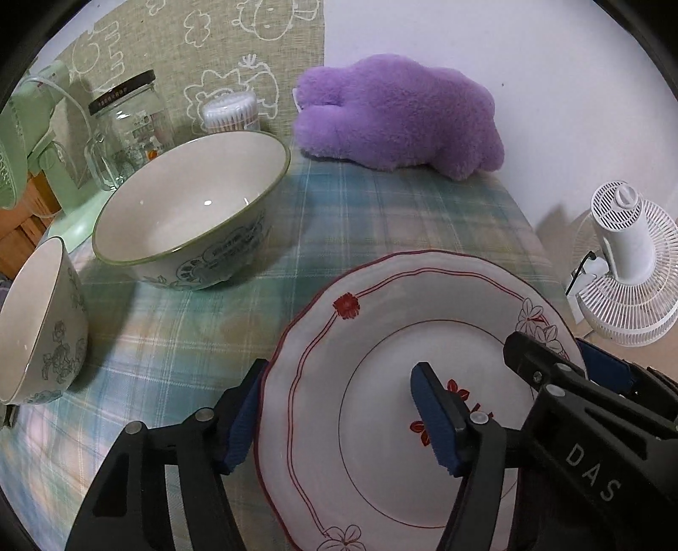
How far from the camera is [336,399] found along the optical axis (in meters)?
0.112

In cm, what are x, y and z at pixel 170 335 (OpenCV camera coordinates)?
(-10.7, 2.5, 13.6)

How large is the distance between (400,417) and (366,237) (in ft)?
0.399

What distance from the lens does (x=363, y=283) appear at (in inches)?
4.90

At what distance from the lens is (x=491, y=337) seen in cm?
13.3

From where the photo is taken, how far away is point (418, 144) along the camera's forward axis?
20.6 centimetres

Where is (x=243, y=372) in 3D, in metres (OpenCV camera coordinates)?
(-0.053, 0.041, 0.128)

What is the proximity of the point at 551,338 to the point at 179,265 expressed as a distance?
195 mm

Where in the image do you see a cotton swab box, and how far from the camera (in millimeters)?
(230, 111), 181 millimeters

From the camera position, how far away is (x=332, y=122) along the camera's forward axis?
0.202 metres

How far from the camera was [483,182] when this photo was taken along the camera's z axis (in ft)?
0.782

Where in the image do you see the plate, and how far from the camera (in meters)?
(380, 360), 0.127 meters

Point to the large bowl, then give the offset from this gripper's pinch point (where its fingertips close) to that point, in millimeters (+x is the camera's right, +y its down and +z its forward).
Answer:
(190, 212), offset (-108, -94, 26)

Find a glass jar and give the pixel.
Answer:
(126, 123)

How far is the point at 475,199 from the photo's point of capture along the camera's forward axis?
0.714 ft

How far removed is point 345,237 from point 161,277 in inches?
4.86

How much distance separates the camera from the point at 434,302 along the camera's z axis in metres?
0.134

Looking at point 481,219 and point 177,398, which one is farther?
point 481,219

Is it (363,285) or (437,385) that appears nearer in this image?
(437,385)

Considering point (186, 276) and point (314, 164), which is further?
point (314, 164)

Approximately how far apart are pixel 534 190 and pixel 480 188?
0.771 feet
